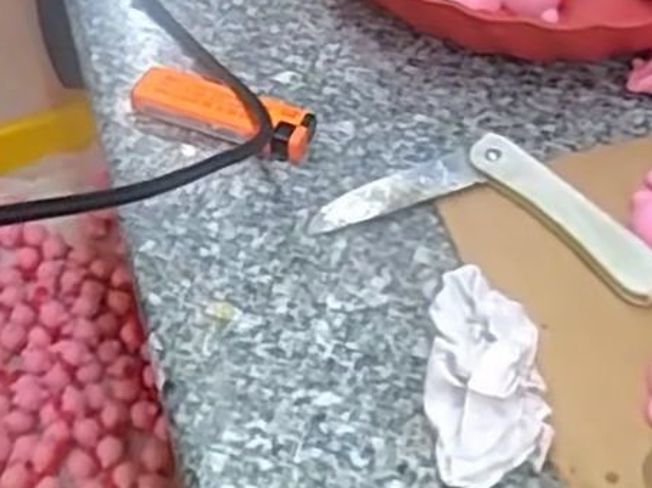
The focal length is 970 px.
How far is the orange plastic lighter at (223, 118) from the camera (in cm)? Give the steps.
Endpoints: (134, 84), (310, 138)
Actual size ≈ 8.1 cm
Apparent size = √((310 − 134)² + (138 − 84)²) = 184 px
Depth = focal length × actual size ÷ apparent size = 970 × 8.1 ÷ 184 = 42.7 cm
